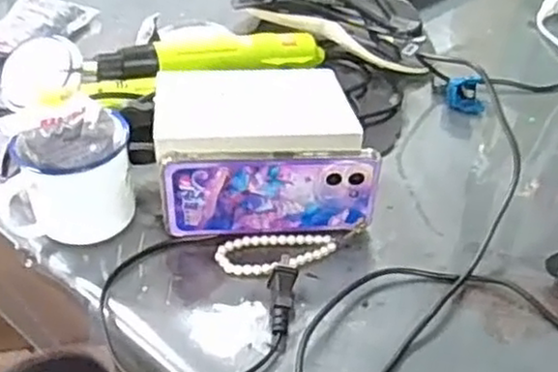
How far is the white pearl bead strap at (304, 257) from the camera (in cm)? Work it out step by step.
Edge pixels: (213, 258), (337, 249)
Real size parallel to the image plane ≈ 9.9 cm
Apparent size = √((337 - 213)² + (258 - 249)²) = 124 px
Focal length ≈ 710 px
Distance from the camera = focal length · real size / apparent size = 710 · 9.9 / 124 = 56.7 cm
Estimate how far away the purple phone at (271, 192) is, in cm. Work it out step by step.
Edge pixels: (161, 199), (377, 190)
Real size parallel to the image plane ≈ 17.0 cm
Apparent size = √((377 - 161)² + (199 - 190)²) = 216 px
Distance from the camera = focal length · real size / apparent size = 710 · 17.0 / 216 = 55.9 cm
